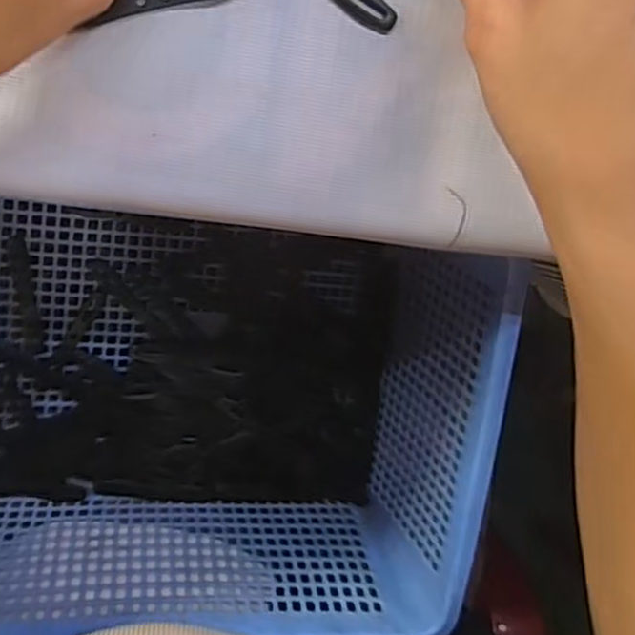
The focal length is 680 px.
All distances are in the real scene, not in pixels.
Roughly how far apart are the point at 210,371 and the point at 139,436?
0.06 meters

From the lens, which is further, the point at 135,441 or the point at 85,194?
the point at 135,441

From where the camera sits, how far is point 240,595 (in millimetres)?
400

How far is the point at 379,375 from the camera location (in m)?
0.46

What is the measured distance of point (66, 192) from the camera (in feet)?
0.77

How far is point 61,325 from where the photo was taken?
0.39 meters

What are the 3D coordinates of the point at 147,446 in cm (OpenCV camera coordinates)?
(-10.6, 7.4, 43.5)

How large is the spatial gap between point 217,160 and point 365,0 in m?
0.08

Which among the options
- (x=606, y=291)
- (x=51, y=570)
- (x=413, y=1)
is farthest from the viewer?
(x=51, y=570)

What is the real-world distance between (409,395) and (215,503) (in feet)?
0.45

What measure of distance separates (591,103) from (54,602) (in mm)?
347

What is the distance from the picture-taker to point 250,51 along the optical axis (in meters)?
0.23

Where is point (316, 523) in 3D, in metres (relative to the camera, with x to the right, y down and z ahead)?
(-0.004, 0.120, 0.454)

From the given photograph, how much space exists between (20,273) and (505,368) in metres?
0.27

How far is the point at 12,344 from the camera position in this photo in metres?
0.39

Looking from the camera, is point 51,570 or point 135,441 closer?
point 51,570

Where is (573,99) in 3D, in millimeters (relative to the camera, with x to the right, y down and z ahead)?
(66, -58, 174)

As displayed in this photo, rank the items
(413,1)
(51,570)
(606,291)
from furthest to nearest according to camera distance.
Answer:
(51,570) > (413,1) > (606,291)

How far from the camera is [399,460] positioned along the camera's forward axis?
1.449 feet

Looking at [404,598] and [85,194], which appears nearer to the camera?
[85,194]

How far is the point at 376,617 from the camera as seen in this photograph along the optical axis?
1.347ft

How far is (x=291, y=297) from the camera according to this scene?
0.42 meters

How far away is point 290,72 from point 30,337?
0.25 metres
